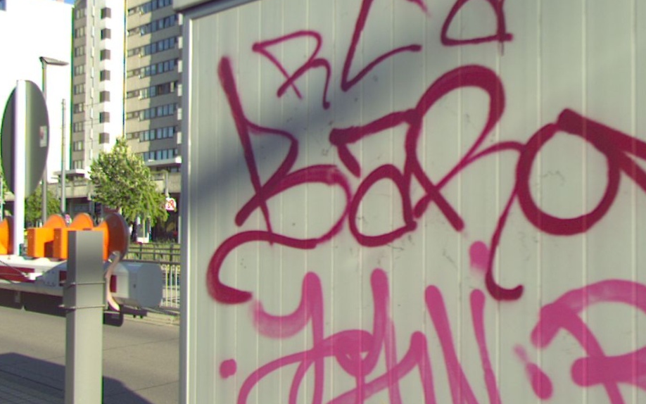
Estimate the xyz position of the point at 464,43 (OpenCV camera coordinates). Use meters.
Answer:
(0.32, -0.34, 1.58)

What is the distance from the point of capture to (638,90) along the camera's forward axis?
54.6 inches

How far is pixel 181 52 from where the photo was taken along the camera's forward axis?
225 centimetres

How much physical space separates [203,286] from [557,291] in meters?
8.61

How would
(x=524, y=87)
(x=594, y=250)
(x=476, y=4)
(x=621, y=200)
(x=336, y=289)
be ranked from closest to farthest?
1. (x=621, y=200)
2. (x=524, y=87)
3. (x=476, y=4)
4. (x=336, y=289)
5. (x=594, y=250)

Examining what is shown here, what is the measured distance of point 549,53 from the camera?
133cm

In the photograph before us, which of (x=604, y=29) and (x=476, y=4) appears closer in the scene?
(x=604, y=29)

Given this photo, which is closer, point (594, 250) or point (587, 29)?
point (587, 29)

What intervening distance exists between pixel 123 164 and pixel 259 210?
3798 cm

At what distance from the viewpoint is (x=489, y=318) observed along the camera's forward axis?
9356mm

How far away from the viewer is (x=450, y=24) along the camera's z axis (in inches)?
66.8

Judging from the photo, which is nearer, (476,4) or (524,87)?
(524,87)

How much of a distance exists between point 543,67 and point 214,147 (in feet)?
3.17

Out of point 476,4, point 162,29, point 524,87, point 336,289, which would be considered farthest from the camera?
point 336,289

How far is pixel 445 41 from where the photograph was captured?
168 centimetres

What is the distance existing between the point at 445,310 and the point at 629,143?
8.03m

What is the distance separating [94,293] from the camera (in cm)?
1270

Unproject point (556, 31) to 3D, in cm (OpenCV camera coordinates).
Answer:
(44, -31, 133)

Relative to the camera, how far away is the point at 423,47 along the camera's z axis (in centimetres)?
157

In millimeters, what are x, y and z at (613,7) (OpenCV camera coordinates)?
(536, -348, 1288)

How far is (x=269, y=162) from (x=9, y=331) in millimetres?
9304

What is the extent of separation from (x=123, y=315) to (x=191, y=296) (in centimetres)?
276

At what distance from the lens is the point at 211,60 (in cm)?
229
